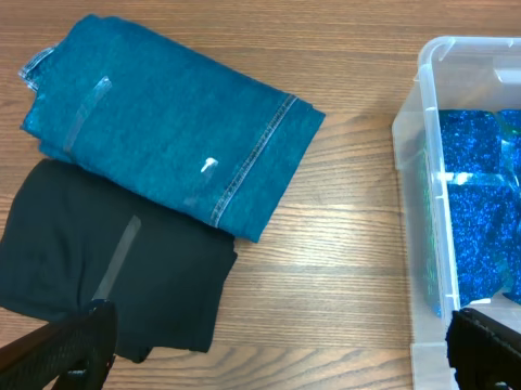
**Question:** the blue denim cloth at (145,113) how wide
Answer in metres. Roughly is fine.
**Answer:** 0.18

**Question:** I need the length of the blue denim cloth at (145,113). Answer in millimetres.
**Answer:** 308

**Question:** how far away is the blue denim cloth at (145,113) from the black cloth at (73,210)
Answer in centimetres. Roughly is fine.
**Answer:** 13

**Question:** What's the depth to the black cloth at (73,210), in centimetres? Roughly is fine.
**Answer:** 37

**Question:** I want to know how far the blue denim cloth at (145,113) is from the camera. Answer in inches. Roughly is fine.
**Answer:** 15

